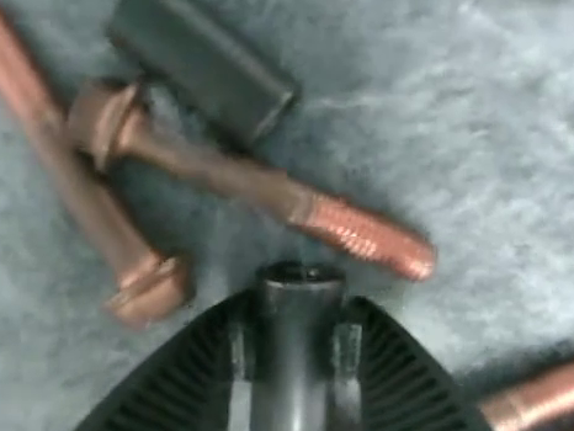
Operator: The spot at [54, 116] — depth? Measure in centimeters.
Robot: About 11.7 cm.
Operator: Report the depth value at the dark steel sleeve at pixel [288, 384]. Measure in centimeters.
Robot: I'd say 11.0 cm.
Operator: How far back from the lens is the spot at [370, 313]? Measure in centimeters.
Robot: Around 11.5 cm.
Operator: What is the depth value of the flanged bolt at pixel [246, 175]? Measure in centimeters.
Robot: The flanged bolt at pixel [246, 175] sits about 11.3 cm away.
Operator: Find the distance between the longer bolt at pixel [62, 158] and the camera. Measure in centimeters.
Robot: Roughly 11.7 cm.
Operator: What is the true 3D distance from the flanged bolt at pixel [246, 175] to the longer bolt at pixel [62, 158]? Measure in centimeters.
Robot: It comes to 3.8 cm.
Operator: At what distance from the camera does the spot at [31, 48] appear? Measure in centimeters.
Robot: I'd say 11.8 cm.
